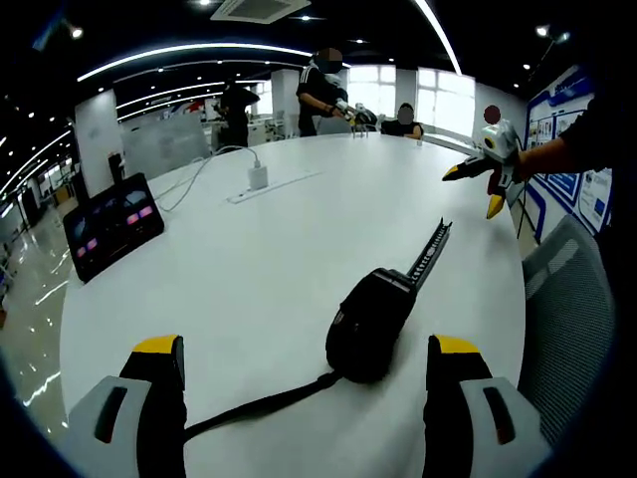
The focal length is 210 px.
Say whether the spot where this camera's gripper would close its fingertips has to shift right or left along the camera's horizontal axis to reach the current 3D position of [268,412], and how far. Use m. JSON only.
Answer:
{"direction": "left", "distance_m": 0.040}

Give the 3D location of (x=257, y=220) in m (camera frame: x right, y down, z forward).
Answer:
(-0.101, -0.042, 0.378)

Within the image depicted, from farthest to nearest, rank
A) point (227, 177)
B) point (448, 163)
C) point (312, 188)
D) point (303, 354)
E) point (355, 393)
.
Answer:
point (448, 163), point (227, 177), point (312, 188), point (303, 354), point (355, 393)

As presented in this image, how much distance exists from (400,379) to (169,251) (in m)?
0.376

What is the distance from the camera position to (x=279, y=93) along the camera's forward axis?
4.784 m

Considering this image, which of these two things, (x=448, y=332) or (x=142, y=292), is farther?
(x=142, y=292)

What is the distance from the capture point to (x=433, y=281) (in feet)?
0.812

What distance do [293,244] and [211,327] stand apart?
0.558 feet

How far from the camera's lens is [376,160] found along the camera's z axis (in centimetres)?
75.9

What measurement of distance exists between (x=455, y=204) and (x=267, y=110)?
6.306 m

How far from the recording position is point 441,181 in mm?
591

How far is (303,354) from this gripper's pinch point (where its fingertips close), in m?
0.078

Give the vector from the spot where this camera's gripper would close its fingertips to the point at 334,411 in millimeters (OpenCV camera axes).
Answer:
(15, 78, 15)

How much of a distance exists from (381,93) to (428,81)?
1.366 meters

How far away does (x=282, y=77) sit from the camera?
4.465 metres

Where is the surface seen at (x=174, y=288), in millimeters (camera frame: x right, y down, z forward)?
(-187, 61, 238)

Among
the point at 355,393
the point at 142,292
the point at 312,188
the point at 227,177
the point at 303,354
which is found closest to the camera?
the point at 355,393

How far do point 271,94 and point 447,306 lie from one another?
21.250ft

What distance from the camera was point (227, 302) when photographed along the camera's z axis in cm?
22.7

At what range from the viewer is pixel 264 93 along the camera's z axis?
5.019m

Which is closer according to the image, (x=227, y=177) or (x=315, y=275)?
(x=315, y=275)

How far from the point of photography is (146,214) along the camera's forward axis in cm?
33.1

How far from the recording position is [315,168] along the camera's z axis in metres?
0.642

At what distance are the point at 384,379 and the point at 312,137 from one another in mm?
1382

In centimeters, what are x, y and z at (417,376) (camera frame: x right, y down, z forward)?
(9.7, 12.3, 14.8)

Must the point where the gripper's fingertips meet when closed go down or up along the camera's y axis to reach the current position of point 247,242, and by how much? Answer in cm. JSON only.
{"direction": "up", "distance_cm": 6.0}

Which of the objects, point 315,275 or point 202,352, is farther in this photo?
point 315,275
